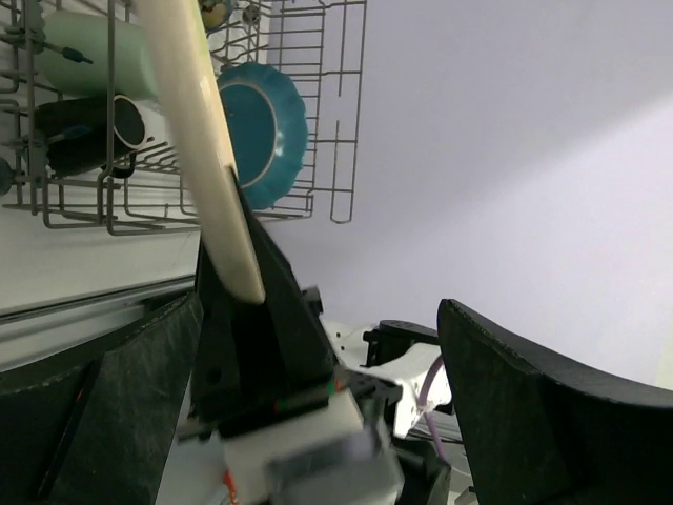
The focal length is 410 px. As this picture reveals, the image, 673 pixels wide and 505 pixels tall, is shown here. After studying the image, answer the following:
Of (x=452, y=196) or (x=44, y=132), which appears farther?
(x=452, y=196)

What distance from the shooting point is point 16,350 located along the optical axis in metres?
0.429

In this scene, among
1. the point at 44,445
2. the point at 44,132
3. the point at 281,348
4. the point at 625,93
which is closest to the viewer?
the point at 44,445

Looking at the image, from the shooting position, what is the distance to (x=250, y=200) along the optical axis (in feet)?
1.848

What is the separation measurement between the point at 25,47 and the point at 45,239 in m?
0.194

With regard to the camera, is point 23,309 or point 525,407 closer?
point 525,407

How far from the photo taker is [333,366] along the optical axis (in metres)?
0.184

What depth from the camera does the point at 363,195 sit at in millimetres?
905

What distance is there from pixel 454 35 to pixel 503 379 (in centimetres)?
90.6

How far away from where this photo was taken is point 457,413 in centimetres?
12.4

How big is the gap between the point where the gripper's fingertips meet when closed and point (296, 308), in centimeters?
4.9

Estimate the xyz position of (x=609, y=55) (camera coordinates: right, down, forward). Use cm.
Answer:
(51.7, -37.6, 76.7)

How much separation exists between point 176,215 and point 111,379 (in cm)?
57.9

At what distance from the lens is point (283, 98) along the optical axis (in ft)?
1.714

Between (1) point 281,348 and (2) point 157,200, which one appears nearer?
(1) point 281,348

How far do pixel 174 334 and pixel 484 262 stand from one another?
812 millimetres

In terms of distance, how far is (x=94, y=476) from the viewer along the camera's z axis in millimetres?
84

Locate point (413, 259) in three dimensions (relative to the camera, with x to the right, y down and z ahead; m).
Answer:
(0.169, 0.010, 0.888)

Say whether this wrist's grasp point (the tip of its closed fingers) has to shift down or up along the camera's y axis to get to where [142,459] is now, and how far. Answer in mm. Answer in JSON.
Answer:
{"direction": "down", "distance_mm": 35}

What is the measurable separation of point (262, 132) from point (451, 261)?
509 millimetres

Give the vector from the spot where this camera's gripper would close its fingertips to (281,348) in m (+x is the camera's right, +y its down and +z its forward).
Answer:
(-0.018, 0.024, 0.035)

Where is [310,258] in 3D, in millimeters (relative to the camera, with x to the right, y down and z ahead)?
(-56, 8, 947)

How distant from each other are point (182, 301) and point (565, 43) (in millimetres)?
918

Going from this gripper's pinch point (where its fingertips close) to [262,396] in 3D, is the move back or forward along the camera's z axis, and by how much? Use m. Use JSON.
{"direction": "forward", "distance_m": 0.028}

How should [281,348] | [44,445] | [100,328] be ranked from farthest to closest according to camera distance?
[100,328], [281,348], [44,445]

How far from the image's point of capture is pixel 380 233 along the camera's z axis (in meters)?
0.902

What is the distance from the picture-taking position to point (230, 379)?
0.175 m
